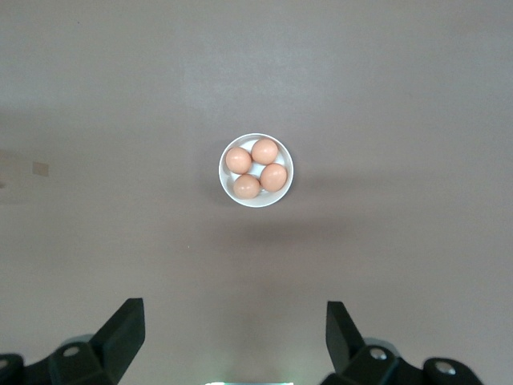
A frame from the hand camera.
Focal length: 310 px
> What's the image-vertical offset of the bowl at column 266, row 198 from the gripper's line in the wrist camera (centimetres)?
1.1 centimetres up.
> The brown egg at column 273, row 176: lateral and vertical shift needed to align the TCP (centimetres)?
3.8 centimetres to the right, 4.8 centimetres up.
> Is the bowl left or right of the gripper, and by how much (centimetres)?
2.7 centimetres to the right.
